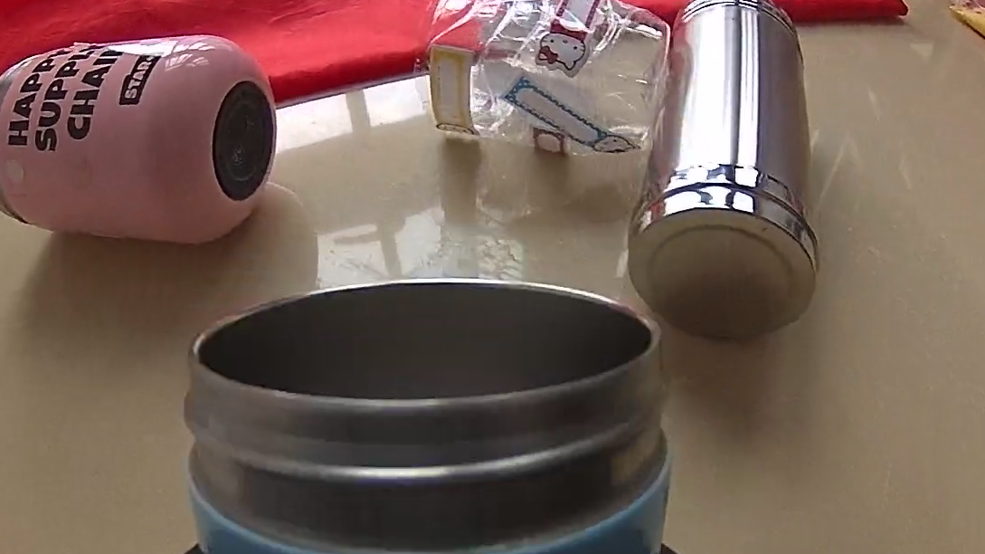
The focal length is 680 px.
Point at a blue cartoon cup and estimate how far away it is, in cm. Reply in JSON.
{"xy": [428, 474], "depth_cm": 7.9}
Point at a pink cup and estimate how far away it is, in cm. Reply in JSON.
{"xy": [151, 139], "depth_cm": 20.1}
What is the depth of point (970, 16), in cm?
32.8
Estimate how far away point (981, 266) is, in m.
0.228
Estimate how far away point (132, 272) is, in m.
0.258
